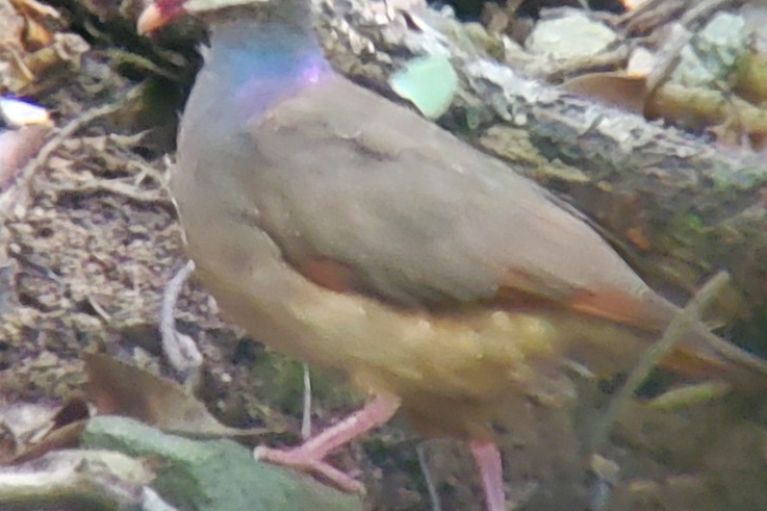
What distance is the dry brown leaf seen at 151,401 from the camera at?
56.6 cm.

